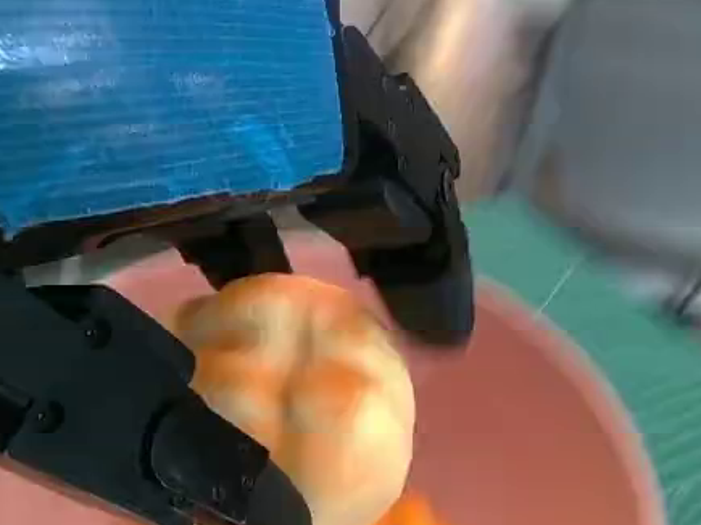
Prompt: Compute the depth of point (593, 45) in camera coordinates. Answer in millimeters. Format: JSON
Response: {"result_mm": 944}

Prompt: How far into the scene is point (510, 462), counting from the camera? Answer in millimeters. Format: JSON
Response: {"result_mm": 232}

Prompt: Estimate how far from the lens the pale bun near (292, 408) is. Answer in millimeters. Format: JSON
Response: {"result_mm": 126}

